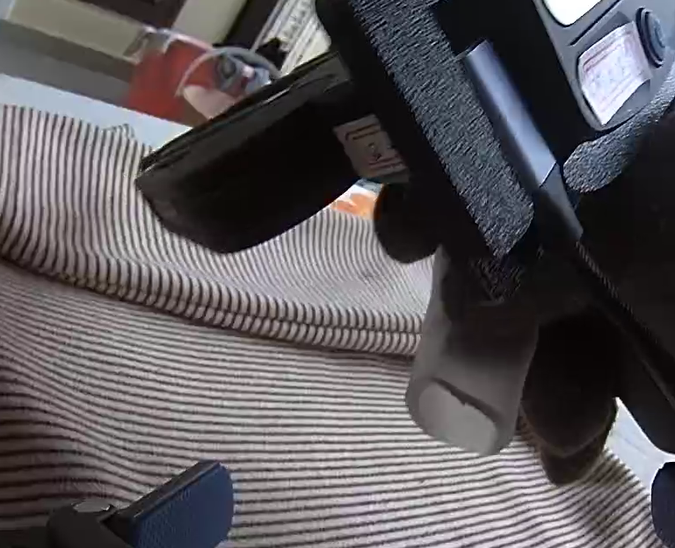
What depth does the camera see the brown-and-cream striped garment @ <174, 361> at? Around 24.1 centimeters
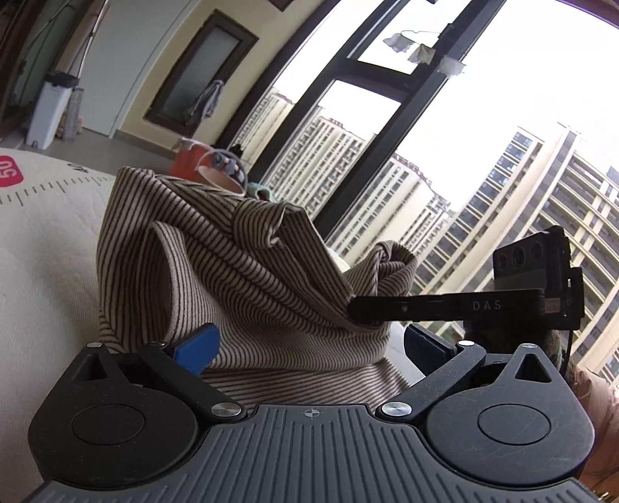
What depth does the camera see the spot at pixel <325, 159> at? Around 144.2 centimeters
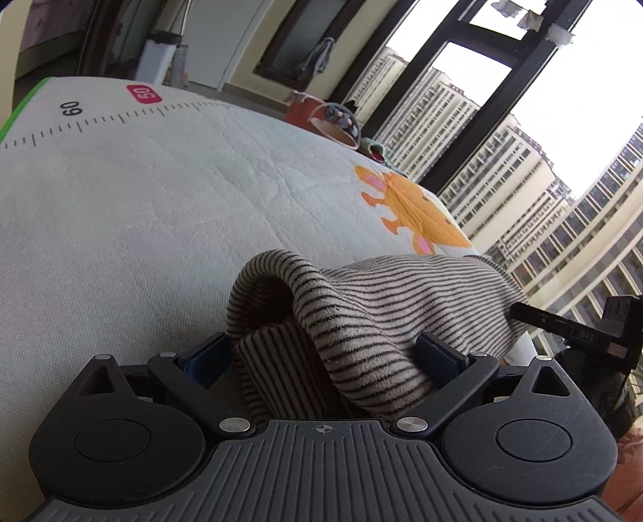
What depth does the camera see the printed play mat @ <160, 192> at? Around 19.1 centimeters
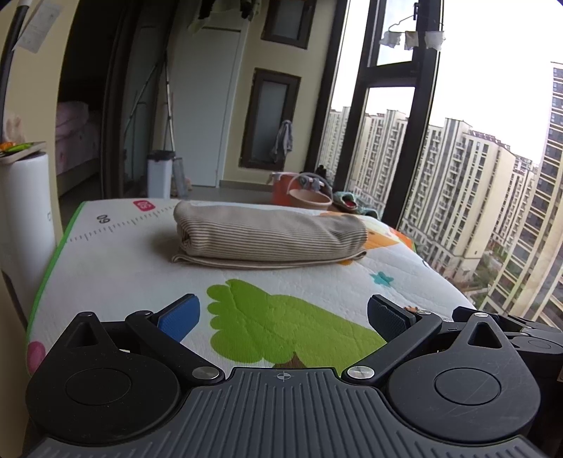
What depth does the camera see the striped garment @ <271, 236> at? Around 38.8 centimeters
